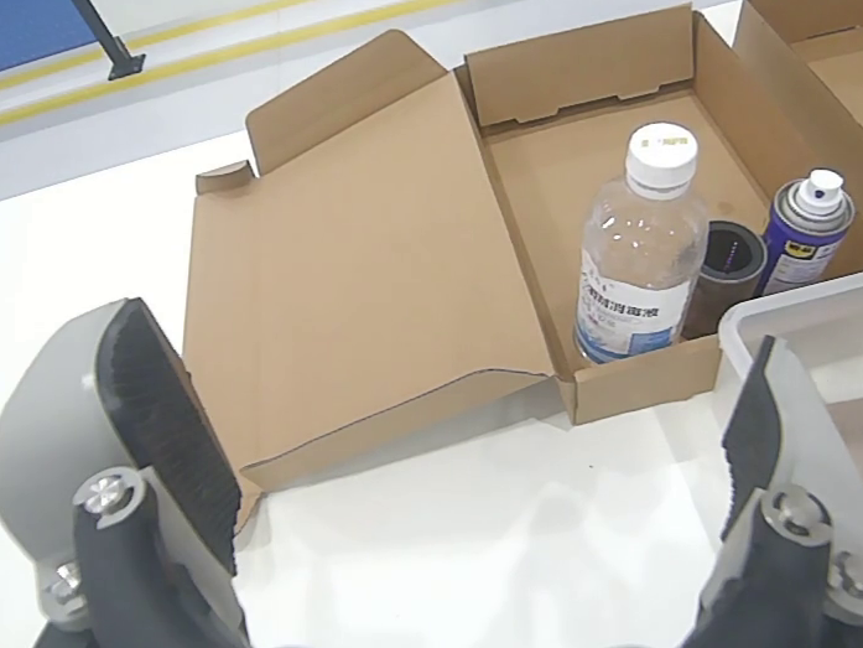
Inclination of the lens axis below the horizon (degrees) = 56
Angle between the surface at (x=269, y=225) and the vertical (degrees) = 75
